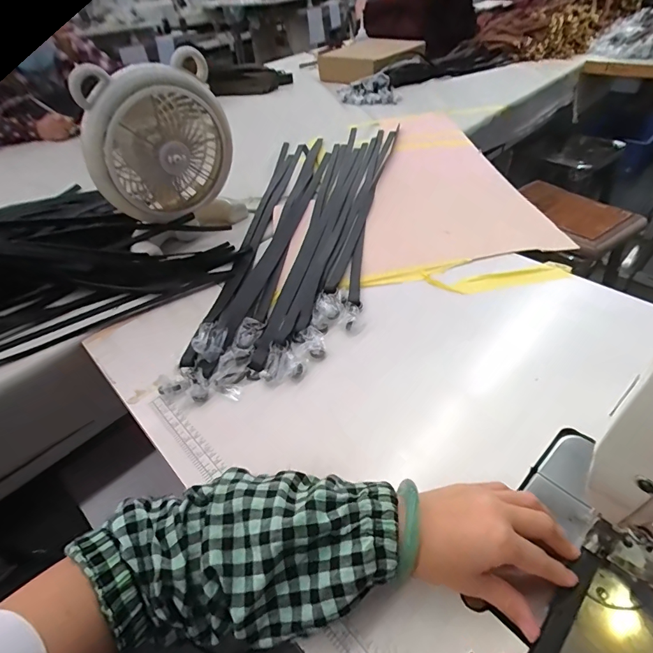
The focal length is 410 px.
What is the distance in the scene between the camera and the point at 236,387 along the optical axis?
18.28 inches

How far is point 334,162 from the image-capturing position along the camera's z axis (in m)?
0.891

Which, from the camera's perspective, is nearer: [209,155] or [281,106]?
[209,155]

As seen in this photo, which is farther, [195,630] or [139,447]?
[139,447]

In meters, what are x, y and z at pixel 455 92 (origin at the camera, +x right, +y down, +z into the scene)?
(0.361, -0.653, 1.136)

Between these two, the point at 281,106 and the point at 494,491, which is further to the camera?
the point at 281,106

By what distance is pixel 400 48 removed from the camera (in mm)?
1280

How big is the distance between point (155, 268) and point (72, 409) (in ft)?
0.779

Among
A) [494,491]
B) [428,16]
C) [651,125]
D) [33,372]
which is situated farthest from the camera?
[651,125]

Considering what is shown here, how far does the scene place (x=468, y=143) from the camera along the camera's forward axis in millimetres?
881

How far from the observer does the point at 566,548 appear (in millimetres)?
298

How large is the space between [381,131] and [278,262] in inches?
22.13

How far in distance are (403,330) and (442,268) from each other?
4.91 inches

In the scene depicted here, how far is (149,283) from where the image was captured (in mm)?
630

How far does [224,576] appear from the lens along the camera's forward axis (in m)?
0.274

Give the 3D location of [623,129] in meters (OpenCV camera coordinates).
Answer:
(1.630, -1.078, 2.228)

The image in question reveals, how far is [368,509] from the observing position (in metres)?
0.291

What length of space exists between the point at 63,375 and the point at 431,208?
59.6 centimetres

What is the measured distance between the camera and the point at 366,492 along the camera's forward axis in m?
0.304

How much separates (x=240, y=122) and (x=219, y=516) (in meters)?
1.126

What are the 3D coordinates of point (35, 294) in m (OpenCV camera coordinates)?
(-0.443, -0.049, 0.618)

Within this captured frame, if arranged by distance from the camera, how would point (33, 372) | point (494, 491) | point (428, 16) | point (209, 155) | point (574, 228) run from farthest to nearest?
point (428, 16) > point (574, 228) > point (209, 155) > point (33, 372) > point (494, 491)

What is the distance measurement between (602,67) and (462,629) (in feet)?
5.095
